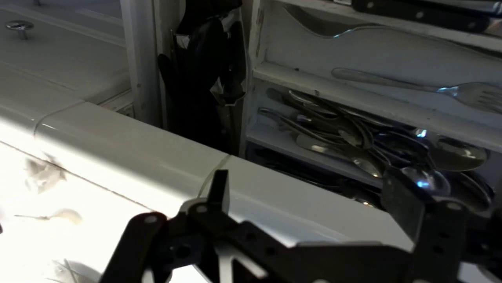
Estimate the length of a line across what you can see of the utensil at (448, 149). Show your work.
Actual size ≈ 3.2 cm
Edge pixels: (442, 169), (452, 138)
Size in the image = √((452 − 442)² + (169 − 138)²) = 33 px
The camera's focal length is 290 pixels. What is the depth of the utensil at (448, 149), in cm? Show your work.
Depth = focal length × actual size ÷ size in the image = 290 × 3.2 ÷ 33 = 28.1 cm
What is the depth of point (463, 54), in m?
0.256
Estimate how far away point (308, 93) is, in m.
0.290
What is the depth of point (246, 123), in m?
0.339
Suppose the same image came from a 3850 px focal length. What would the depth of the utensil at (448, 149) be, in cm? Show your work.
Depth = focal length × actual size ÷ size in the image = 3850 × 3.2 ÷ 33 = 373.3 cm
